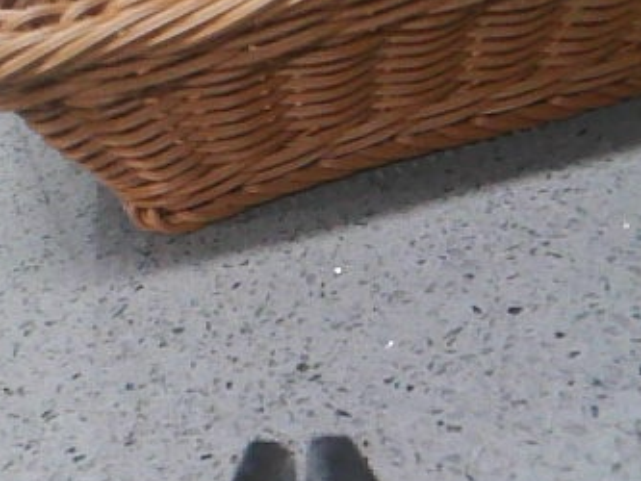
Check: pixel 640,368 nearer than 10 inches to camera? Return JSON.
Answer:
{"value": true}
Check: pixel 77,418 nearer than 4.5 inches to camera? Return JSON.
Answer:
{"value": false}
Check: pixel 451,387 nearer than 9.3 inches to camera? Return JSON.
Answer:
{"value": true}
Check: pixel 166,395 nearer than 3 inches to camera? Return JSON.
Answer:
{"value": false}
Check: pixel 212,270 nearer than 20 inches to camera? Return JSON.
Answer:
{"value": true}
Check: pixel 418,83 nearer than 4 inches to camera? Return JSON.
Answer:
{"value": false}
